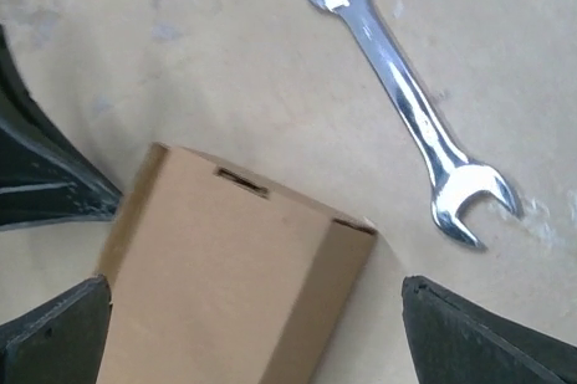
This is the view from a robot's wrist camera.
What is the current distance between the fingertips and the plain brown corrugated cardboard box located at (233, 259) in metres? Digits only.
0.075

